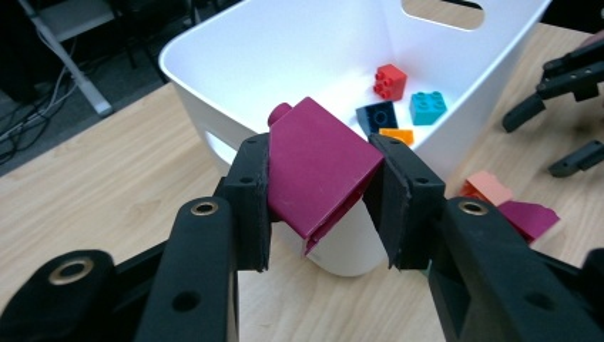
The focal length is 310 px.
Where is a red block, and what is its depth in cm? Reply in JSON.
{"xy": [391, 77], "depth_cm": 34.1}
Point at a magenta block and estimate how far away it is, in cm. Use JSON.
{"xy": [324, 161], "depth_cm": 9.6}
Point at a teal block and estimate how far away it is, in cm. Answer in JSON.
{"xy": [429, 107], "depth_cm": 32.3}
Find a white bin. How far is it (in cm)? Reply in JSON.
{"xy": [279, 52], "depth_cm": 28.9}
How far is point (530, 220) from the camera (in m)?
0.226
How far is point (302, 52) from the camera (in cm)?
31.2
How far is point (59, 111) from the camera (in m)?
1.639
